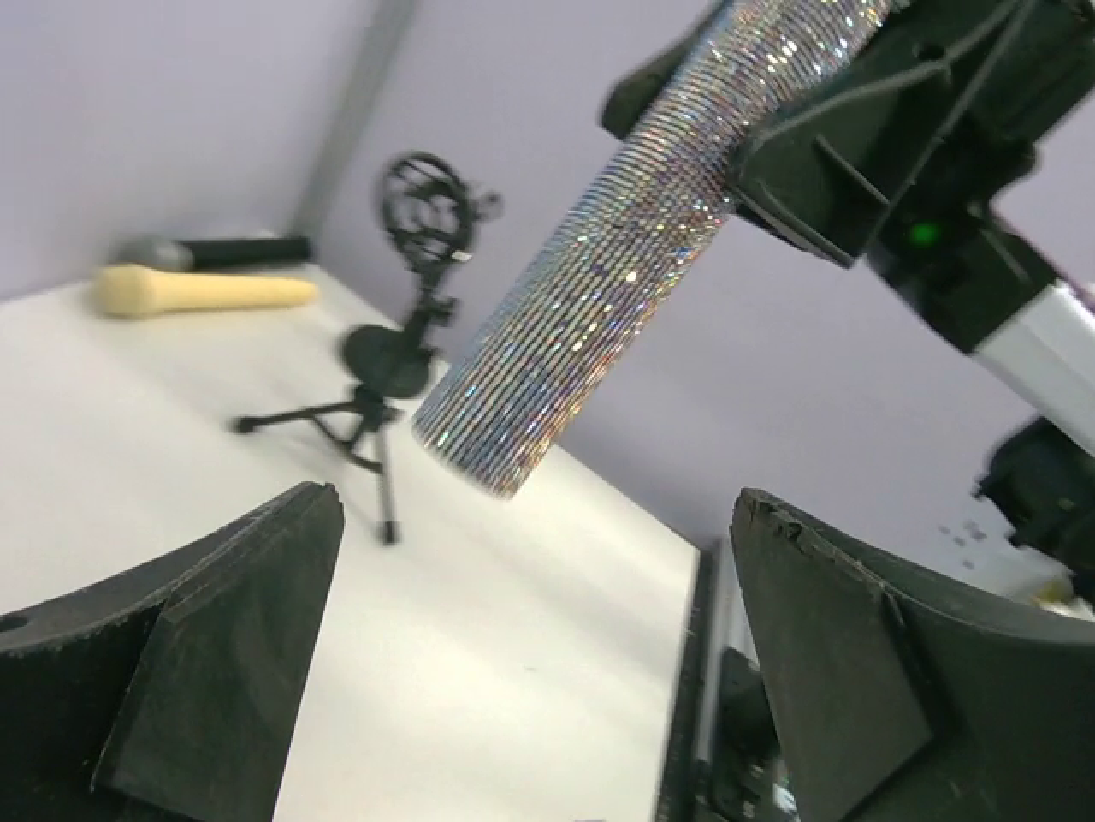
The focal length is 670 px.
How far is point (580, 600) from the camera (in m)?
0.69
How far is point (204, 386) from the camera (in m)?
0.62
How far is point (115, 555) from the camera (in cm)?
46.8
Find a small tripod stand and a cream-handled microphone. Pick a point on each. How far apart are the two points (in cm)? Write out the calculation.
Small tripod stand: at (432, 214), depth: about 56.0 cm
Cream-handled microphone: at (134, 291), depth: about 61.0 cm
Difference across the image: about 28.8 cm
Depth difference = 61.0 - 56.0 = 5.0 cm
Total distance = sqrt(difference across the image^2 + depth difference^2) = sqrt(28.8^2 + 5.0^2) = 29.2 cm
